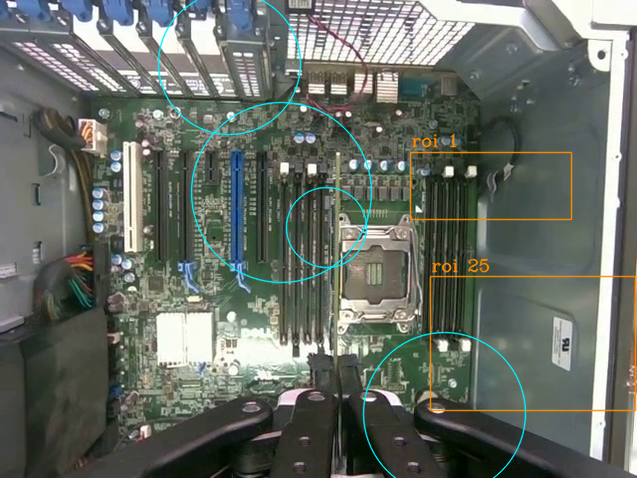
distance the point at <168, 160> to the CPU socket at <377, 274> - 19.7 cm
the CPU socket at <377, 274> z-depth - 33.7 cm
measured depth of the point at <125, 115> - 31.3 cm
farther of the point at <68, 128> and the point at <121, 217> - The point at <121, 217>
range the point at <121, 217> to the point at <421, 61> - 26.2 cm
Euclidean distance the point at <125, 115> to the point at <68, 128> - 5.3 cm
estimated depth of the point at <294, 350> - 33.3 cm
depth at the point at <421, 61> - 28.5 cm
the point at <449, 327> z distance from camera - 34.4 cm
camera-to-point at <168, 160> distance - 31.8 cm
